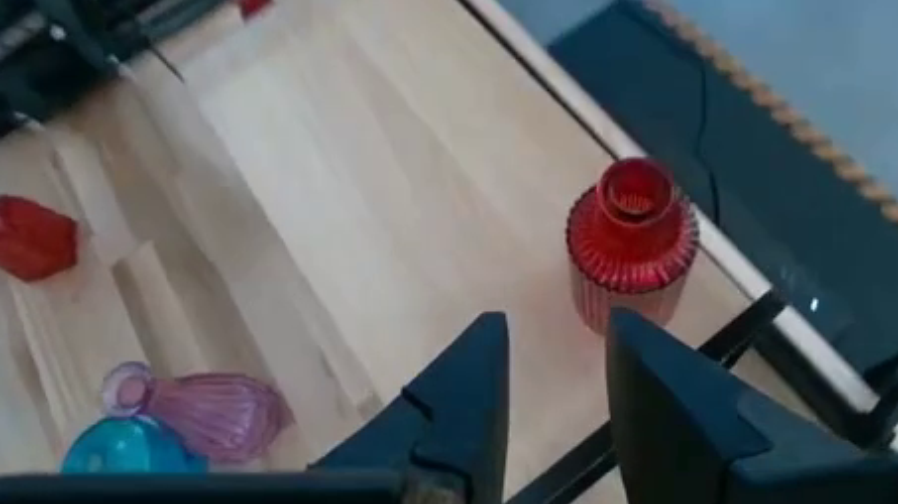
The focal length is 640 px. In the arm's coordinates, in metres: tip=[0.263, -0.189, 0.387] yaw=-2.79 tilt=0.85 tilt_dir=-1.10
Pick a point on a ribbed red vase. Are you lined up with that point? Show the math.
Ribbed red vase: pixel (631, 219)
Going straight down, the gripper lands at: (586, 480)
Offset right in the picture: about 0.025 m
Offset up in the picture: about 0.085 m
Picture right, in the arm's axes = (cos(yaw), sin(yaw)) = (cos(-2.79), sin(-2.79)) = (-0.939, -0.344)
Picture up, in the arm's axes = (-sin(yaw), cos(yaw)) = (0.344, -0.939)
Move = offset right * picture right + offset up * picture up = 0.025 * (-0.939, -0.344) + 0.085 * (0.344, -0.939) = (0.006, -0.088) m
Target = tip + move = (0.263, -0.189) + (0.006, -0.088) = (0.269, -0.277) m
Length of the move = sqrt(0.006^2 + (-0.088)^2) = 0.088 m
Lined up (within 0.02 m)? 0.088 >= 0.02, so no
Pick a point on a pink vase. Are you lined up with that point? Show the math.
Pink vase: pixel (221, 407)
Going straight down, the gripper lands at: (586, 480)
Offset right in the picture: about -0.255 m
Offset up in the picture: about 0.063 m
Picture right, in the arm's axes = (cos(yaw), sin(yaw)) = (cos(-2.79), sin(-2.79)) = (-0.939, -0.344)
Picture up, in the arm's axes = (-sin(yaw), cos(yaw)) = (0.344, -0.939)
Move = offset right * picture right + offset up * picture up = -0.255 * (-0.939, -0.344) + 0.063 * (0.344, -0.939) = (0.261, 0.029) m
Target = tip + move = (0.263, -0.189) + (0.261, 0.029) = (0.524, -0.160) m
Length of the move = sqrt(0.261^2 + 0.029^2) = 0.263 m
Lined up (within 0.02 m)? 0.263 >= 0.02, so no
